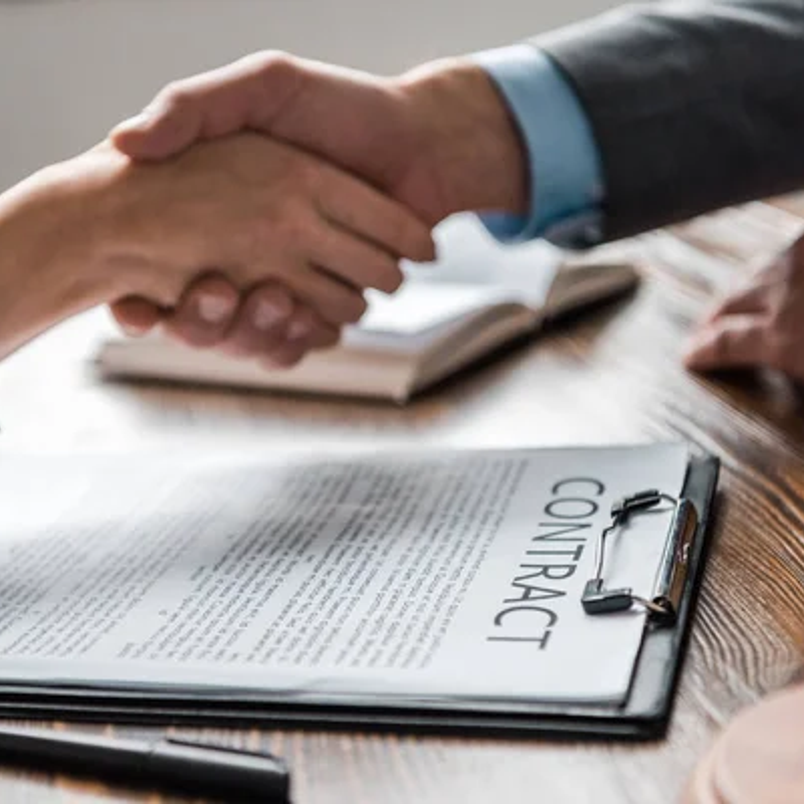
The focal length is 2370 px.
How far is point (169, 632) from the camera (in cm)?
69.1
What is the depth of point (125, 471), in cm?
84.8
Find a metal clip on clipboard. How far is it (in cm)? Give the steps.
Pixel: (668, 565)
Edge pixels: (624, 610), (676, 499)
Apparent size = √((676 - 624)² + (610 - 499)²) = 123 px
Real size ≈ 3.5 cm
Distance from the camera = focal length × real size / apparent size = 2370 × 3.5 / 123 = 67.4 cm
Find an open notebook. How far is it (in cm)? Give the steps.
Pixel: (407, 320)
Edge pixels: (109, 376), (632, 268)
Apparent size = √((632 - 109)² + (376 - 268)²) = 534 px
Real size ≈ 22.0 cm
Distance from the camera = focal length × real size / apparent size = 2370 × 22.0 / 534 = 97.6 cm
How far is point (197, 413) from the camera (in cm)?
92.6
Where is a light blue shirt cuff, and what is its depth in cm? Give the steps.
Pixel: (549, 151)
Edge pixels: (525, 45), (569, 246)
Apparent size = √((569 - 525)² + (246 - 45)²) = 206 px
Real size ≈ 8.4 cm
Distance from the camera = focal length × real size / apparent size = 2370 × 8.4 / 206 = 96.6 cm
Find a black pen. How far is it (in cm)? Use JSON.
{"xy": [111, 758], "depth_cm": 62.4}
